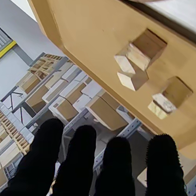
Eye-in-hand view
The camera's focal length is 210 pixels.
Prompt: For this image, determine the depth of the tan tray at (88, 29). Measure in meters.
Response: about 0.342 meters

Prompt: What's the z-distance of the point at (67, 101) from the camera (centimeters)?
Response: about 69.8 centimeters

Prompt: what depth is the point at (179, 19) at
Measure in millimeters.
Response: about 213 millimeters

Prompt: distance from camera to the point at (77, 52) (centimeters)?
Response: about 44.1 centimeters

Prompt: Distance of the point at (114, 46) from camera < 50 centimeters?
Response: yes

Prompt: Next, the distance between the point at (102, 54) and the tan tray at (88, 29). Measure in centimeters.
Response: about 5.1 centimeters

